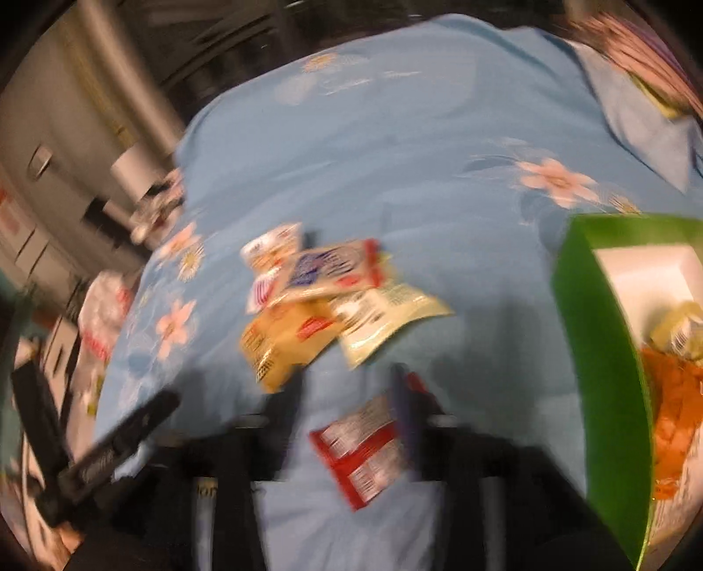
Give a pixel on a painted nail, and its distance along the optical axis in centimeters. Can't see any painted nail
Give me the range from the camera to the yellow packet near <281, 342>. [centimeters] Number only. 19.1
